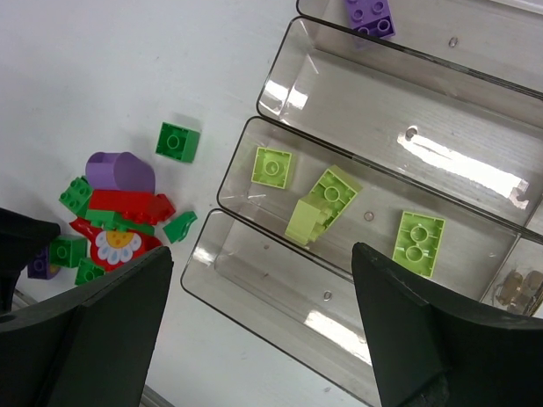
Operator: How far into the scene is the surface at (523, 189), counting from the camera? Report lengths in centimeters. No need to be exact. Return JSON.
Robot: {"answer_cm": 27}
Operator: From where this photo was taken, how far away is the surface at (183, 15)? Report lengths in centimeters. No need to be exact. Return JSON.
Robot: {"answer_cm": 35}
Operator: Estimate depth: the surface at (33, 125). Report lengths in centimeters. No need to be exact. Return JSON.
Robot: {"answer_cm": 41}
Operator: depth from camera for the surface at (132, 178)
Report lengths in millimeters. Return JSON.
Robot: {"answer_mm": 330}
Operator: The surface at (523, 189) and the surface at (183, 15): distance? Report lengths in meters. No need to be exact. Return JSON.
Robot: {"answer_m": 0.35}
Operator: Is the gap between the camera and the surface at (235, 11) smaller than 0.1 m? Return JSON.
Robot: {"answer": false}
